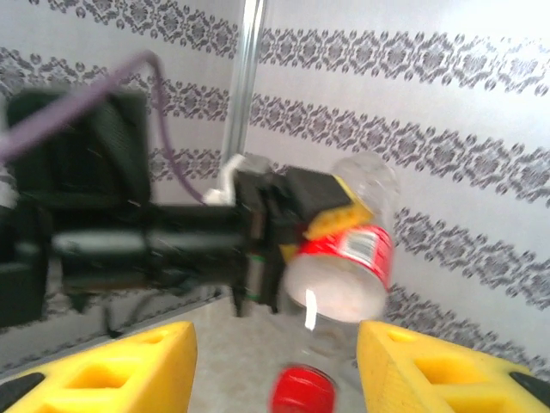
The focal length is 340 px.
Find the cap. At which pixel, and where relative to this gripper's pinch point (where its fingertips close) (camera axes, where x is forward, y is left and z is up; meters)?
(301,391), offset (0.058, -0.011, -0.047)

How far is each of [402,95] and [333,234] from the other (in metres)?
0.423

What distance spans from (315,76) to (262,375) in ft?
1.930

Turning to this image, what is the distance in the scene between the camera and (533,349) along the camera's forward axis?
0.469 m

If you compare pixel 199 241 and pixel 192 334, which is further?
pixel 199 241

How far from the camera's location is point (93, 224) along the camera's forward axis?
19.3 centimetres

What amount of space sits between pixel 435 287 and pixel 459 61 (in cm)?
35.0

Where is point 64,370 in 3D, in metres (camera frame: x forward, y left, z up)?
(0.065, 0.041, -0.031)

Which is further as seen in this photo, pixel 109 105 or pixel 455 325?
pixel 455 325

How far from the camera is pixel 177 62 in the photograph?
0.645m

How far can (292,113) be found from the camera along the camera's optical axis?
701mm

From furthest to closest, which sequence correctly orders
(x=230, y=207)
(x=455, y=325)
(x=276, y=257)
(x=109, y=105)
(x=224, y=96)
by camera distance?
1. (x=224, y=96)
2. (x=455, y=325)
3. (x=230, y=207)
4. (x=276, y=257)
5. (x=109, y=105)

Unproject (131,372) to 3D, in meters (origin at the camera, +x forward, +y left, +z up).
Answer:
(0.070, 0.030, -0.034)

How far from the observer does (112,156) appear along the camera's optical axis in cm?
17.3

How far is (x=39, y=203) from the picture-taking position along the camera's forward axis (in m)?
0.173

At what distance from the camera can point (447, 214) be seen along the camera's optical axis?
52.6 centimetres

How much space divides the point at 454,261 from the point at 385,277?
15.45 inches

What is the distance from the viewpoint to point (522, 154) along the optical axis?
45.3 centimetres
